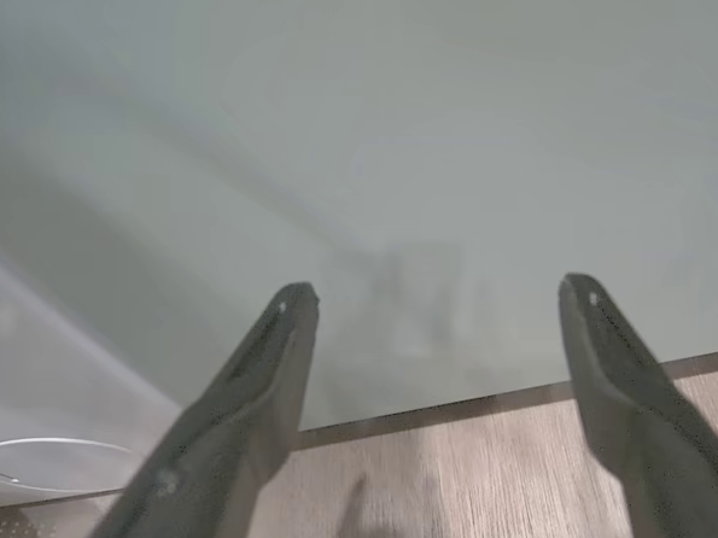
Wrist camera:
range to the point at (518, 129)	201 millimetres
measured distance the point at (342, 42) to the point at (331, 173)	54 millimetres
the point at (342, 42) depth	171 millimetres
